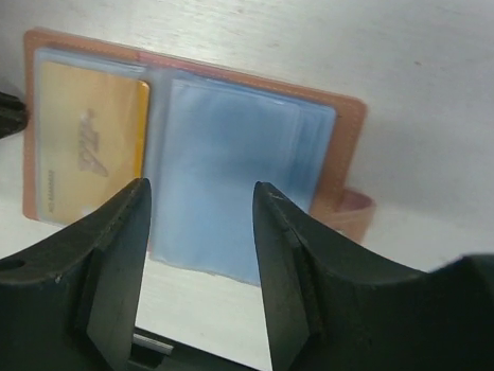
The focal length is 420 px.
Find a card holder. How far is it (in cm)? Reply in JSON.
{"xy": [216, 131], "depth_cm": 19.2}
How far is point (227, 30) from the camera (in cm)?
17.5
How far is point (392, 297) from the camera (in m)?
0.044
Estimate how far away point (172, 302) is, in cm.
23.7
